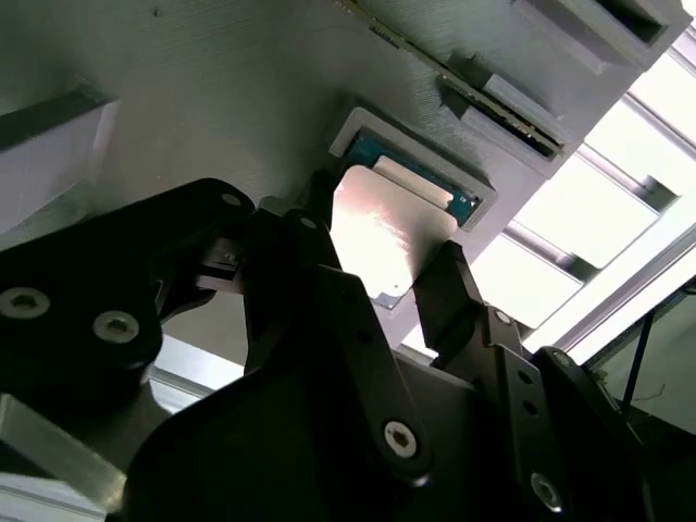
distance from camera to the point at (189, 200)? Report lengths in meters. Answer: 0.101 meters.
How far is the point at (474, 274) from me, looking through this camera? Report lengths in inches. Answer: Looks like 7.2 inches.
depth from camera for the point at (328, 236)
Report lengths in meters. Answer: The point at (328, 236) sits about 0.113 meters away.
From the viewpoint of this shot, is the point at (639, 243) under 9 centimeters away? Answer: nope
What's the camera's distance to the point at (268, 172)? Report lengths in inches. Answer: Somewhere near 6.1 inches.
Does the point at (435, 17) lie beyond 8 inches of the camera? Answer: nope
